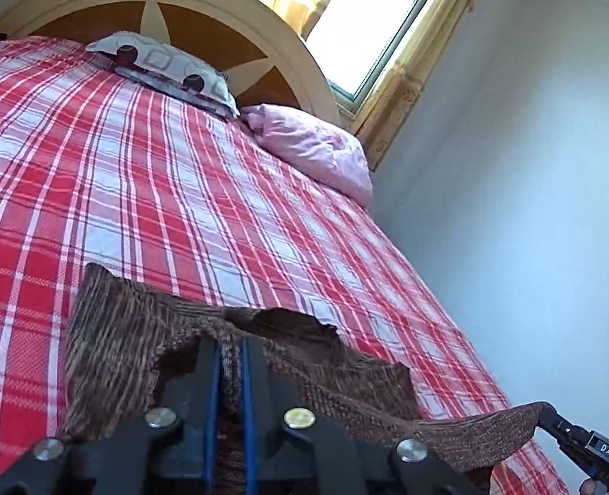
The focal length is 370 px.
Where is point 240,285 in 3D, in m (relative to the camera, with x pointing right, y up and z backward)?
(-0.084, -0.049, -0.472)

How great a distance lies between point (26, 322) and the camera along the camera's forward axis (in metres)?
0.23

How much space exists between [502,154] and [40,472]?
7.728 feet

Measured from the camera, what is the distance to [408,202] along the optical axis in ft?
7.97

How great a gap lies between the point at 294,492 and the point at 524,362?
189.1 cm

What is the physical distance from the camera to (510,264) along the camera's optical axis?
174.1cm

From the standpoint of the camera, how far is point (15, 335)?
8.30 inches

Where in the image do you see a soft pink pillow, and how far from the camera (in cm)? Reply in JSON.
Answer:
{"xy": [310, 146], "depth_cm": 140.8}

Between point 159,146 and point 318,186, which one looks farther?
point 318,186

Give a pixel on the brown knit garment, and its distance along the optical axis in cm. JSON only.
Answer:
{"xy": [116, 326], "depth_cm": 26.5}

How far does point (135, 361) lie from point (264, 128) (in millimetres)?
1227

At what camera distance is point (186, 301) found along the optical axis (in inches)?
14.23

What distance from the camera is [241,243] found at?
578 millimetres

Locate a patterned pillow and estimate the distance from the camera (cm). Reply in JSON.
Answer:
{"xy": [165, 72], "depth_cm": 114.6}

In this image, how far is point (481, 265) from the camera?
6.197ft

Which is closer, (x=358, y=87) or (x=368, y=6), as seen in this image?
(x=368, y=6)

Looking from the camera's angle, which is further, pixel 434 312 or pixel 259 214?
pixel 434 312

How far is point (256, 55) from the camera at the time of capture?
1537mm

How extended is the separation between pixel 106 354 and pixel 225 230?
1.176 ft

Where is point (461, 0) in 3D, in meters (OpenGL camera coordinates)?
(1.029, 1.441, -1.675)
